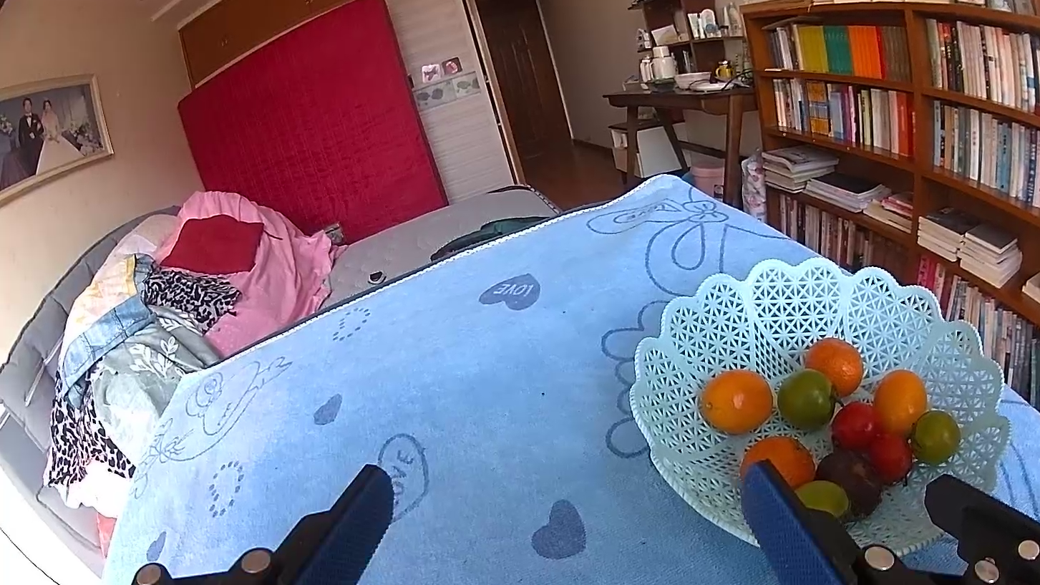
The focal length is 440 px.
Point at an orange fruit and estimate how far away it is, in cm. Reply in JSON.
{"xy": [736, 400], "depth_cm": 23.4}
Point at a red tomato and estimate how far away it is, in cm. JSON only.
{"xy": [855, 426], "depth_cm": 20.0}
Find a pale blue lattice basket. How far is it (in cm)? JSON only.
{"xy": [759, 323], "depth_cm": 28.7}
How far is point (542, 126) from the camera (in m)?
5.115
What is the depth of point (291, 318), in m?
1.362
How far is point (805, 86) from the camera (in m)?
1.335
